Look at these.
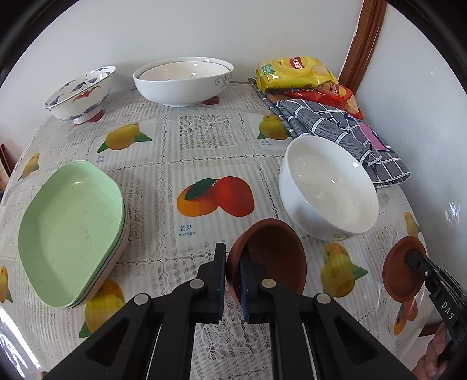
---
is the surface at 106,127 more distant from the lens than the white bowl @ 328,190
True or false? True
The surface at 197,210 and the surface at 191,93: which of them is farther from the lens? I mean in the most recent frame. The surface at 191,93
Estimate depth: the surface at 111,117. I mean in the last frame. 0.263 m
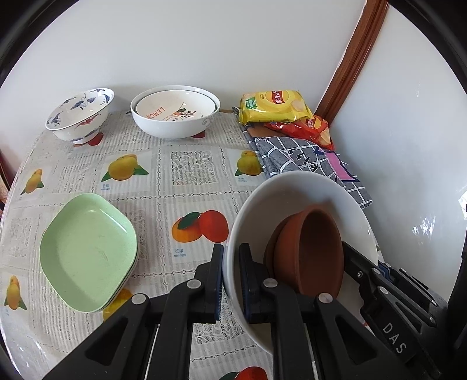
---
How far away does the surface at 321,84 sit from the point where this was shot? 0.477 m
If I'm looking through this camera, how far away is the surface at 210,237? 0.256 m
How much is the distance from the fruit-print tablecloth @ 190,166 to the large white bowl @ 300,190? 0.240 m
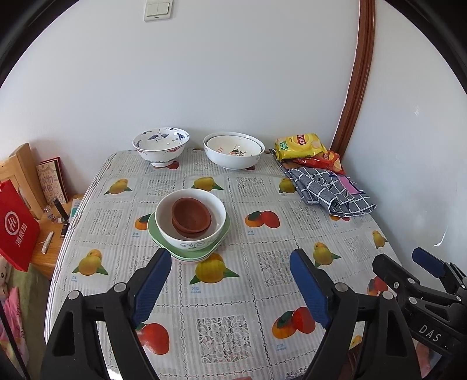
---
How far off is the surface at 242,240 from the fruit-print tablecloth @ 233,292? 0.115 m
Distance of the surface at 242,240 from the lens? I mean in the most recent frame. 0.364 m
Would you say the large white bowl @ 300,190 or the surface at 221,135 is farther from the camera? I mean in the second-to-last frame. The surface at 221,135
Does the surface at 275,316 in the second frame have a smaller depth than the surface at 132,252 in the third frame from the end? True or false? True
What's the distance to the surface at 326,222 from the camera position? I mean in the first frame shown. 0.128 m
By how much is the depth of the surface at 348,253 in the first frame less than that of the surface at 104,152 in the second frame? 0.111 m
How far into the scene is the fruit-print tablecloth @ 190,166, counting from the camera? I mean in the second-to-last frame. 0.319 m
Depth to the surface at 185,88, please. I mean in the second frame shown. 0.382 m
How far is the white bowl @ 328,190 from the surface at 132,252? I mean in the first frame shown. 0.233 m
